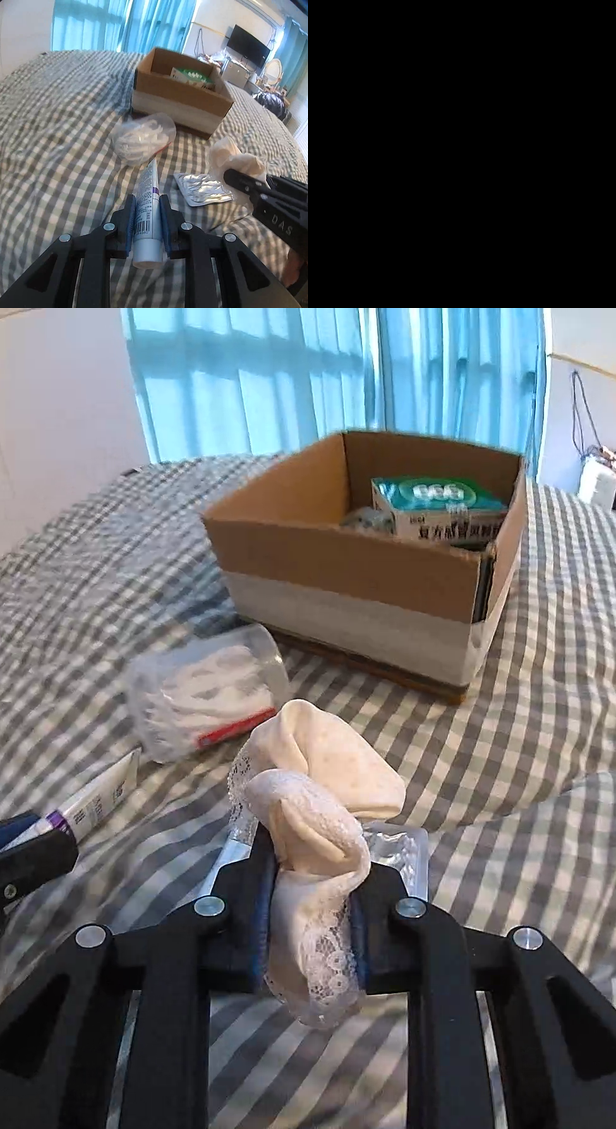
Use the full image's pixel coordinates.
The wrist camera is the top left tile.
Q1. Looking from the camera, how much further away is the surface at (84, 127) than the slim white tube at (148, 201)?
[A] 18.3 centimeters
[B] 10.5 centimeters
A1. B

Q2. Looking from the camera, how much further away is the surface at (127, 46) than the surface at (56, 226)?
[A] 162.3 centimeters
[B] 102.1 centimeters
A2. A

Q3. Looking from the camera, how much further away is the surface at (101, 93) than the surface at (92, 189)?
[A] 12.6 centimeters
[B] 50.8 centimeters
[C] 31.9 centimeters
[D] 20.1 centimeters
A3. A

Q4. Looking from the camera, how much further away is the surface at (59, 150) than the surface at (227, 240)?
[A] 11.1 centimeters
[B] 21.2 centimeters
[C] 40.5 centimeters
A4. A

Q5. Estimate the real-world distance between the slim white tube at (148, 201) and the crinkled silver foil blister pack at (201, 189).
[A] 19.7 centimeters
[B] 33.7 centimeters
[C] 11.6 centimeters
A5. C

